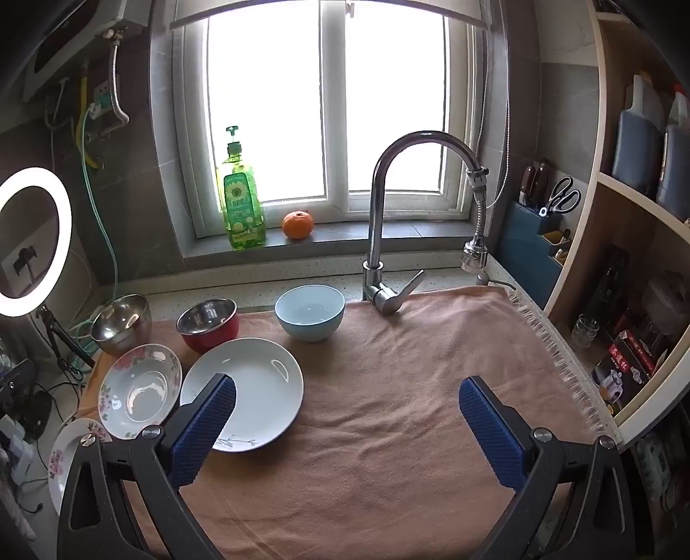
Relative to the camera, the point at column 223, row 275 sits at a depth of 59.7cm.
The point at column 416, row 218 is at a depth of 70.4cm.
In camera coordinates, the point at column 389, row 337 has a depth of 42.6cm.
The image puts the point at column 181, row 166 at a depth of 52.1cm.
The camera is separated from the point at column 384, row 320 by 46.0cm.
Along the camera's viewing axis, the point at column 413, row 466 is 26.3cm out.
